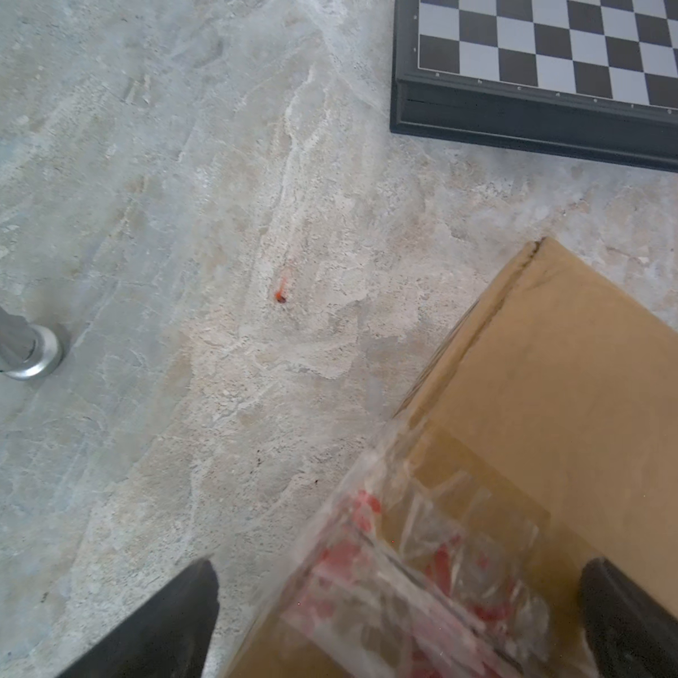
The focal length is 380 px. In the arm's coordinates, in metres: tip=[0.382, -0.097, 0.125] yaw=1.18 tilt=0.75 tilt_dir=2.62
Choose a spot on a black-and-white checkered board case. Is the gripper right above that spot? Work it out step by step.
Black-and-white checkered board case: at (586, 78)
Where the gripper would land: (365, 523)
Error right in the picture ≈ 0.147 m
Error up in the picture ≈ 0.270 m
Picture right, in the arm's axes = (cos(yaw), sin(yaw)) = (cos(1.18), sin(1.18)) = (0.381, 0.925)
Picture up, in the arm's axes = (-sin(yaw), cos(yaw)) = (-0.925, 0.381)
Move = error right × picture right + error up × picture up = 0.147 × (0.381, 0.925) + 0.270 × (-0.925, 0.381) = (-0.194, 0.239) m
New position = tip + move = (0.382, -0.097) + (-0.194, 0.239) = (0.188, 0.142) m
Distance to move = √((-0.194)² + 0.239²) = 0.308 m
Lined up (within 0.02 m)? 0.308 ≥ 0.02, so no
